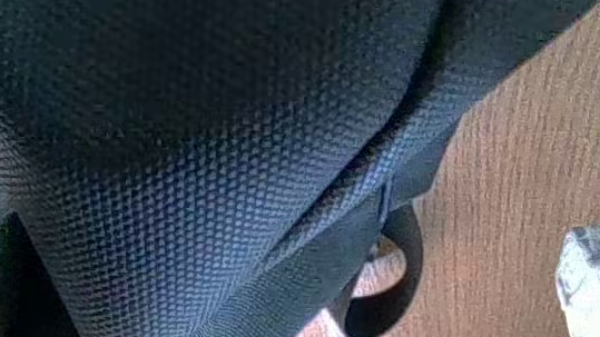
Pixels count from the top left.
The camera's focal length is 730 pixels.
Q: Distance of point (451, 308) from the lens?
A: 50.8 centimeters
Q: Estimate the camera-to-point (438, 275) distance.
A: 48.2 centimeters
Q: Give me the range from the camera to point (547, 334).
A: 55.0 centimeters
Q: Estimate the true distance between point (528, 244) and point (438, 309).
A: 7.5 centimeters
